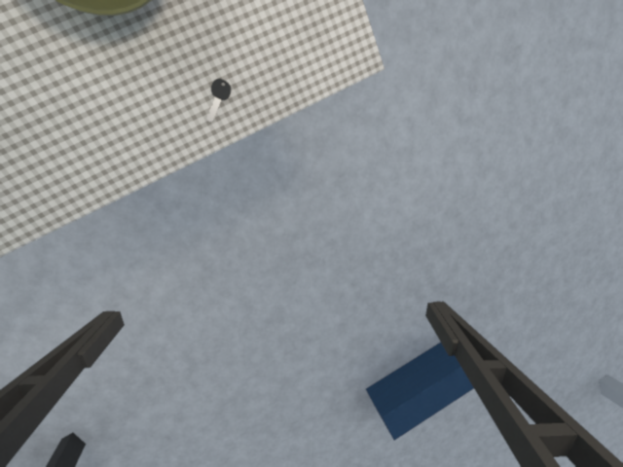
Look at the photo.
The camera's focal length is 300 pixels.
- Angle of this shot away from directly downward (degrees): 21 degrees
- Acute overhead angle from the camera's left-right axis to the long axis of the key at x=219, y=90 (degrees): 65 degrees
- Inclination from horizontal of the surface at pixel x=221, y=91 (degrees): 0 degrees
